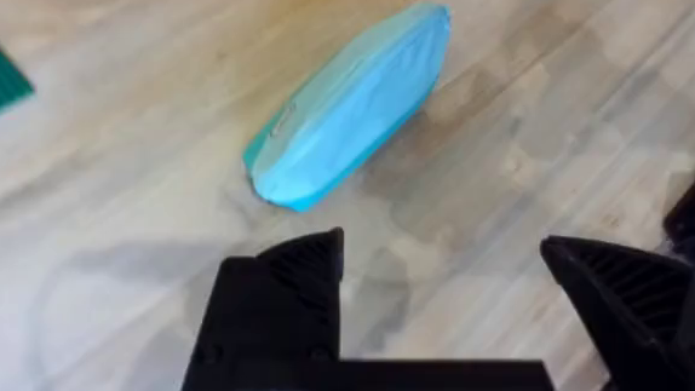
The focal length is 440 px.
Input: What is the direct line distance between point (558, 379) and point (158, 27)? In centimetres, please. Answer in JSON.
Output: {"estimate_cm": 51.7}
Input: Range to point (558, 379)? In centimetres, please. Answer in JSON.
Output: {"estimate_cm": 45.6}
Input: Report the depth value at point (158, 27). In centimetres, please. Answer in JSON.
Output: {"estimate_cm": 38.9}
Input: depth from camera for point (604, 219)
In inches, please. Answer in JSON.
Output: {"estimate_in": 20.2}
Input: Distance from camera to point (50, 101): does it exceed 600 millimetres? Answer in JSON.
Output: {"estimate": false}
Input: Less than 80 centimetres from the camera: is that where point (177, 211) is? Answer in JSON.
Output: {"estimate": true}
